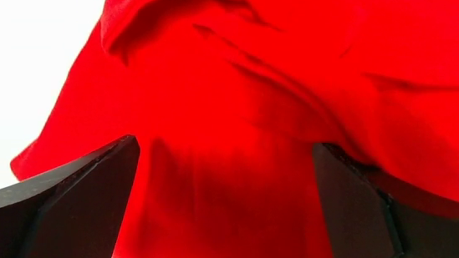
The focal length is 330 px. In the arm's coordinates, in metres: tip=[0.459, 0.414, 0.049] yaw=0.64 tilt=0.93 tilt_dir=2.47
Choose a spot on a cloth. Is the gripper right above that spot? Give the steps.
Cloth: pixel (277, 27)
Where the gripper would land: (231, 142)
Offset right in the image ≈ 0.023 m
Offset up in the image ≈ 0.051 m
Image right, in the arm's axes = (cos(yaw), sin(yaw)) = (cos(0.64), sin(0.64)) = (0.802, 0.597)
Image up, in the arm's axes = (-sin(yaw), cos(yaw)) = (-0.597, 0.802)
Move = offset right × image right + offset up × image up = 0.023 × (0.802, 0.597) + 0.051 × (-0.597, 0.802) = (-0.012, 0.055) m
Target = tip + move = (0.459, 0.414) + (-0.012, 0.055) = (0.447, 0.469) m
Length of the move = √((-0.012)² + 0.055²) = 0.056 m
Lined up (within 0.02 m)? 0.056 ≥ 0.02, so no
